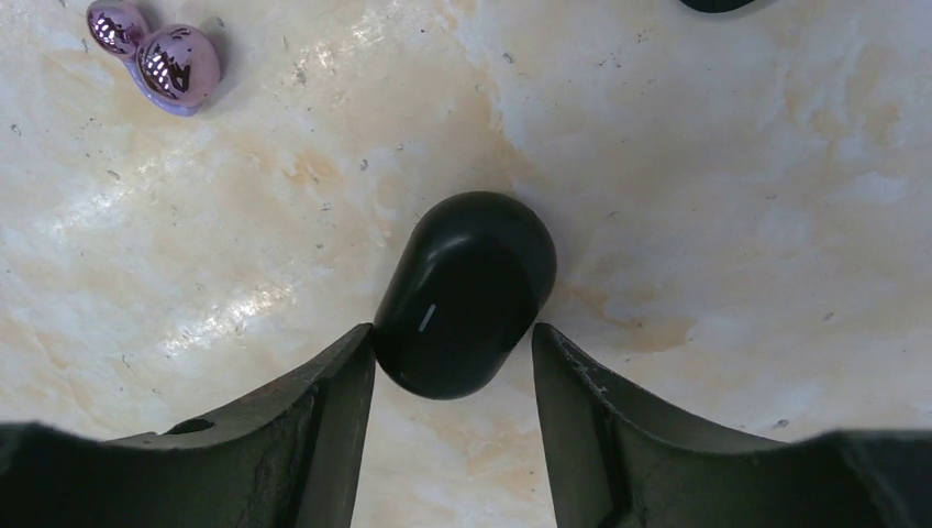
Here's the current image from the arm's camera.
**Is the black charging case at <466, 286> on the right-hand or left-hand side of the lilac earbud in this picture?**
Right

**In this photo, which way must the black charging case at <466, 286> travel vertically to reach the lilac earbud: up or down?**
Up

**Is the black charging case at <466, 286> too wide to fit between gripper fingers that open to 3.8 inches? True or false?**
False

